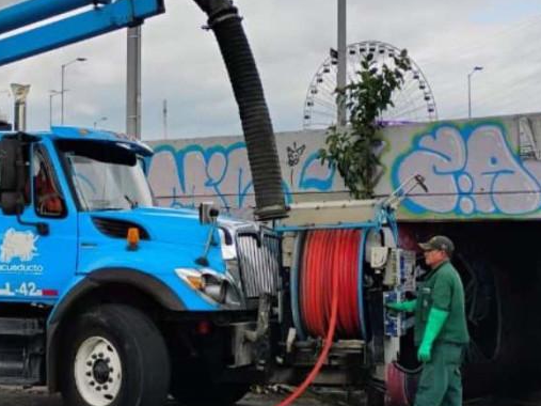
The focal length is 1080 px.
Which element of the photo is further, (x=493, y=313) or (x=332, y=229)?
(x=493, y=313)

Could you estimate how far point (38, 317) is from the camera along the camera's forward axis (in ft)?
33.3

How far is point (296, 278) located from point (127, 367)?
1.89 m

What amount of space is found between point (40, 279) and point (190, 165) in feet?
18.0

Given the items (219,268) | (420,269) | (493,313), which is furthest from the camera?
(493,313)

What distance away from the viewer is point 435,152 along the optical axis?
1326 cm

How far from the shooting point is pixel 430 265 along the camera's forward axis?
9511mm

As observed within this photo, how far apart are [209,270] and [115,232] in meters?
1.00

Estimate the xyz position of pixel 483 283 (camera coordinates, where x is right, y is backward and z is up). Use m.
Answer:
(3.10, -16.19, -1.18)

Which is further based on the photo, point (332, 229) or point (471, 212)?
point (471, 212)

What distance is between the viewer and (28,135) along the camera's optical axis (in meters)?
10.0

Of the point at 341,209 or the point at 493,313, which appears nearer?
the point at 341,209

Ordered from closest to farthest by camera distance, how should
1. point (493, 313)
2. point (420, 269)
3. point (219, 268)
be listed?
point (219, 268) < point (420, 269) < point (493, 313)

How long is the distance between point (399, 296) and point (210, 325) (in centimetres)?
178

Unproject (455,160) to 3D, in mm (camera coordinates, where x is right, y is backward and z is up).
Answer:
(2182, -13124, 502)

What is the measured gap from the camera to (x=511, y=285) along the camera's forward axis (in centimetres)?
1758

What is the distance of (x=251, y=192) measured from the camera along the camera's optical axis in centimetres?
1460

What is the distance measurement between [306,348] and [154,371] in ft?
5.24

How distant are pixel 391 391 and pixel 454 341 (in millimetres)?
3241

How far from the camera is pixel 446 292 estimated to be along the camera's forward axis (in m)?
9.21

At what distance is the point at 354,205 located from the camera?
10.2 meters

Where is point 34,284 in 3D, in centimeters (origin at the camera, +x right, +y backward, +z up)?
(-221, -998, -77)

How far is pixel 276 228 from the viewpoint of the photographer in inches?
414
